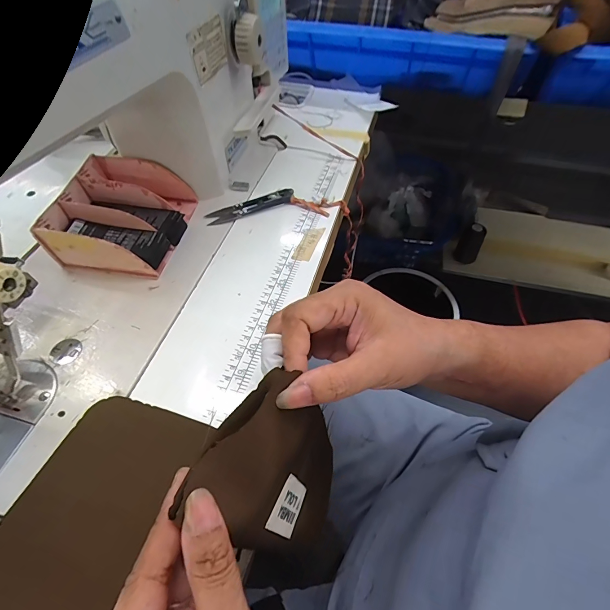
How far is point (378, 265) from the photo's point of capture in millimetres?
1000

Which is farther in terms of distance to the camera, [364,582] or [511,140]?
[511,140]

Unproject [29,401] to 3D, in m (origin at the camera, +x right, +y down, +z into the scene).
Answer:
(-0.210, 0.074, 0.275)

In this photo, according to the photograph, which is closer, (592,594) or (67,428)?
(592,594)

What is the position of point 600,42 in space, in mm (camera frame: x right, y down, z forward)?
(370, -328, 444)

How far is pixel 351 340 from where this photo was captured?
0.722 ft

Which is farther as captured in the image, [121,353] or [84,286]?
[84,286]

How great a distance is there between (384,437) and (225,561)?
30.3 cm

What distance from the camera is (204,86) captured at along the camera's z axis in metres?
0.340

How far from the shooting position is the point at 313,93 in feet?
1.861

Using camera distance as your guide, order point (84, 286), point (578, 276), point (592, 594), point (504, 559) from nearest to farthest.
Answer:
point (592, 594) → point (504, 559) → point (84, 286) → point (578, 276)

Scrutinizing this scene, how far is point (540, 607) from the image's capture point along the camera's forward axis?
146 millimetres

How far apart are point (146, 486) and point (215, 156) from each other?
0.317 metres

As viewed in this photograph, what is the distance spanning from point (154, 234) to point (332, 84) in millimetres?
428

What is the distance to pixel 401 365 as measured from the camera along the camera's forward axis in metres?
0.212

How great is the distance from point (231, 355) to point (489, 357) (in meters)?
0.198

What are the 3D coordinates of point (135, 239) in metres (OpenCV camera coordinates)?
(-0.161, -0.062, 0.343)

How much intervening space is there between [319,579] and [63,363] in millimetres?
389

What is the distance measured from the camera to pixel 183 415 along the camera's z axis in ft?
0.877

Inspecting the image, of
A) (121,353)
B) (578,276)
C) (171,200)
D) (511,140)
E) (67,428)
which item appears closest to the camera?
(67,428)

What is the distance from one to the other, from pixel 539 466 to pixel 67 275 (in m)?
0.407

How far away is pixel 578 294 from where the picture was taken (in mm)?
951

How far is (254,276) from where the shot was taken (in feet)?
1.150
